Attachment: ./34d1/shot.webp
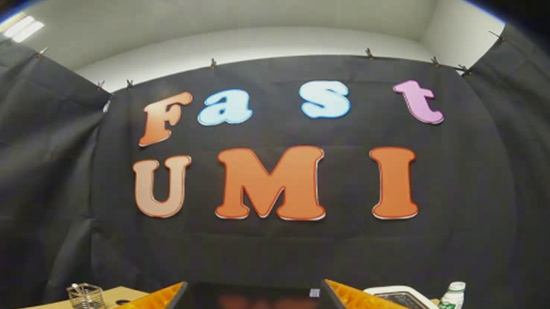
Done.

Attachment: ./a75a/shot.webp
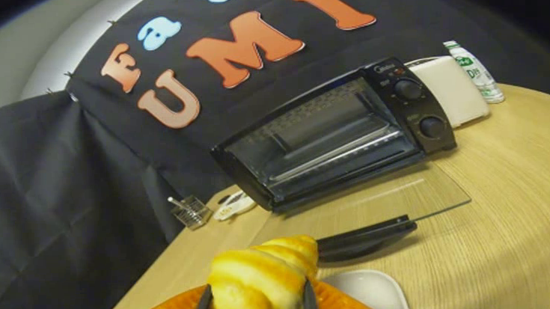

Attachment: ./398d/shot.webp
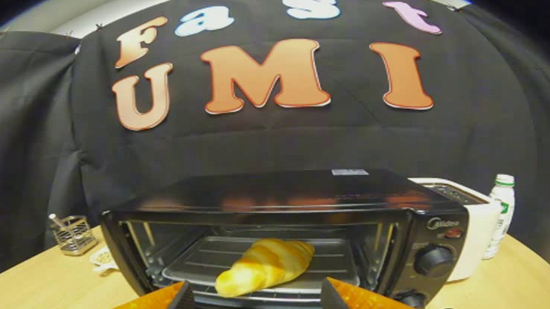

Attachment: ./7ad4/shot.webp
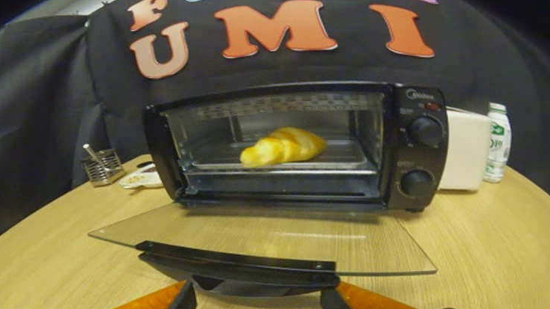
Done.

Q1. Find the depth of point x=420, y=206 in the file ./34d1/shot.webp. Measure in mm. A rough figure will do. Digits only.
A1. 705

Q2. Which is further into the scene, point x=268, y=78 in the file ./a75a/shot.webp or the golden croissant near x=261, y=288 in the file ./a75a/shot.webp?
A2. point x=268, y=78 in the file ./a75a/shot.webp

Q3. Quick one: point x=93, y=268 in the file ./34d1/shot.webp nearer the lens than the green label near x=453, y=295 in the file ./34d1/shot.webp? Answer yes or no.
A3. no

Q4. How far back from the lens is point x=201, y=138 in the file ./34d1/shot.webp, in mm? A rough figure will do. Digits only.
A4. 932

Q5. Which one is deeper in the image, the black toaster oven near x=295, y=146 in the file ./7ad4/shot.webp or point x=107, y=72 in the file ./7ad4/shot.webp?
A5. point x=107, y=72 in the file ./7ad4/shot.webp

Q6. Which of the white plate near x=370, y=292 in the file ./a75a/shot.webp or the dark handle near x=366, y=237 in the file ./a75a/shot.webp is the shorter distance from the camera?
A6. white plate

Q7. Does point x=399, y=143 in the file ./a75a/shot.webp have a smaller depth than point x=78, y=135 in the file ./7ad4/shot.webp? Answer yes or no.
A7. yes

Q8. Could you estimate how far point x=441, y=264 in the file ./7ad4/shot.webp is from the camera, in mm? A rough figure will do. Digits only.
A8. 196

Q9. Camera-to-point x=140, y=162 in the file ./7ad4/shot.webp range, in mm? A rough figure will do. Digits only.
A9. 730

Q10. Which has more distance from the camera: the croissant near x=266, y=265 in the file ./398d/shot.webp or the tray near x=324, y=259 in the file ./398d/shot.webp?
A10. tray

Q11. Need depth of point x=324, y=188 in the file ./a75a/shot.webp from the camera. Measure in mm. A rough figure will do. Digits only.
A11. 400

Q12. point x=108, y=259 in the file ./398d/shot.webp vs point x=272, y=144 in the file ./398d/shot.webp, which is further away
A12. point x=272, y=144 in the file ./398d/shot.webp

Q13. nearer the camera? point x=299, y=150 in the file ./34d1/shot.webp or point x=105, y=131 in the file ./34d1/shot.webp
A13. point x=299, y=150 in the file ./34d1/shot.webp

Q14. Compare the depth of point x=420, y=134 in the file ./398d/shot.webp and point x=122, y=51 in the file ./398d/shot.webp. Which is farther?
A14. point x=122, y=51 in the file ./398d/shot.webp

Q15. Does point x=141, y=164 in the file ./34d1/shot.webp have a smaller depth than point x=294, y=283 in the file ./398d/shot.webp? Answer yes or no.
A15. no

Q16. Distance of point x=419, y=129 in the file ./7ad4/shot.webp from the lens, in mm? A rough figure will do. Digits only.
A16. 210

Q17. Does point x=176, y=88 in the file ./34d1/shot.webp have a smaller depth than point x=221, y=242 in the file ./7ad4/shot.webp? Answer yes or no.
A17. no

